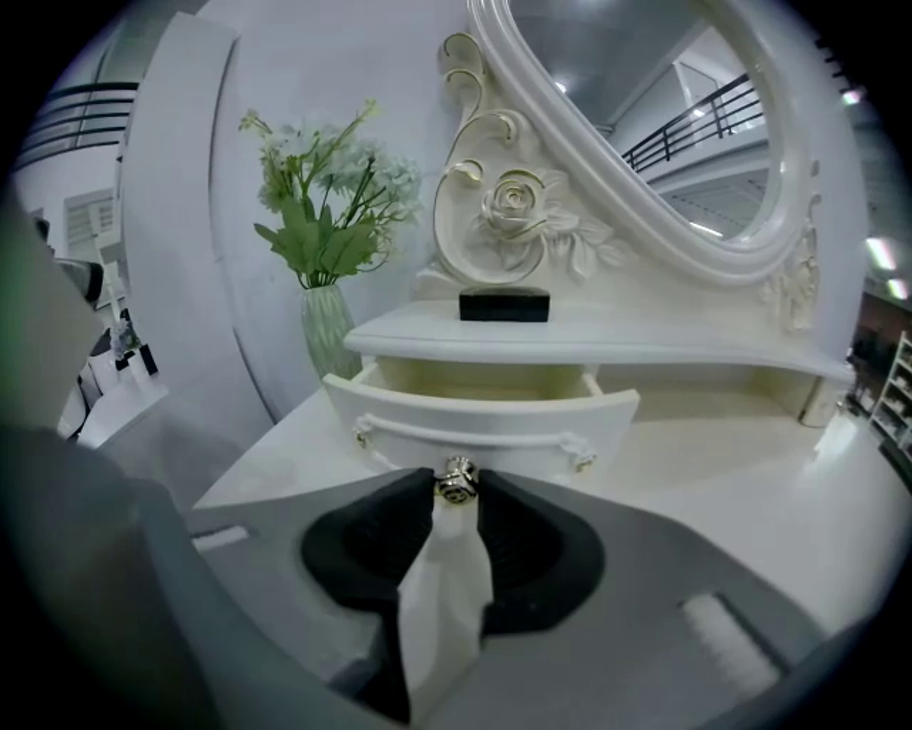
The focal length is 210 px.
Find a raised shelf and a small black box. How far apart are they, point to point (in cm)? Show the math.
Raised shelf: pixel (599, 340), depth: about 11.6 cm
Small black box: pixel (505, 304), depth: about 14.7 cm
Offset in the image plane: about 5.9 cm
Depth offset = 14.7 - 11.6 = 3.1 cm
Total distance = sqrt(offset in the image plane^2 + depth offset^2) = sqrt(5.9^2 + 3.1^2) = 6.7 cm
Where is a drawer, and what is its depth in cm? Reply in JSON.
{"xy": [486, 419], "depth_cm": 10.1}
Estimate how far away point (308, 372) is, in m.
0.457
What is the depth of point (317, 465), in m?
0.156
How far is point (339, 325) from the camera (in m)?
0.205
